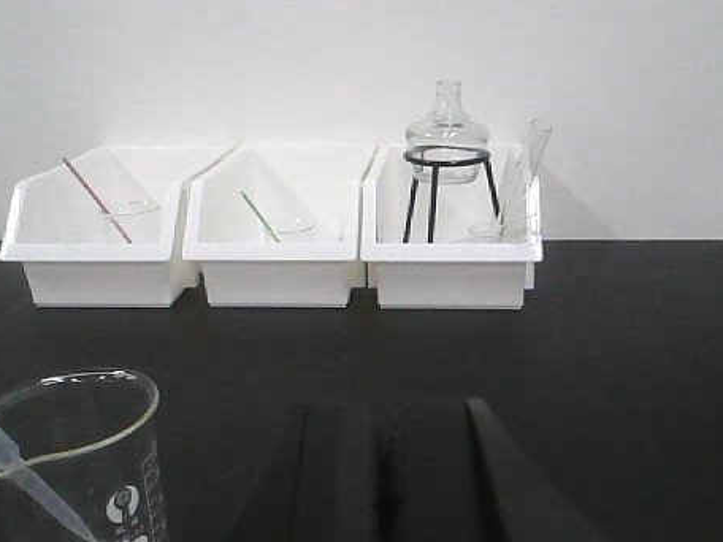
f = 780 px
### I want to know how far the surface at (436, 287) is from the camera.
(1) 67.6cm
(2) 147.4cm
1

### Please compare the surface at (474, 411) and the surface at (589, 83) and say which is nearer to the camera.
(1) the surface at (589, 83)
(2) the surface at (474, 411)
2

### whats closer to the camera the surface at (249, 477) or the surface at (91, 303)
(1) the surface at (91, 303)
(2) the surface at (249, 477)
2

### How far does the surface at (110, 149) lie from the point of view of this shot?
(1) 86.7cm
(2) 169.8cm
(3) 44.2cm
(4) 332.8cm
1

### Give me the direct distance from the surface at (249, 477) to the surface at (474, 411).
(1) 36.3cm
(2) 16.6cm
1

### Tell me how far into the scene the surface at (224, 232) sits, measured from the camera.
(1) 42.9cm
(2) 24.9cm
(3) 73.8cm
3

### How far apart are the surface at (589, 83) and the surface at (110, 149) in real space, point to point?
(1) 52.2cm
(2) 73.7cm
1

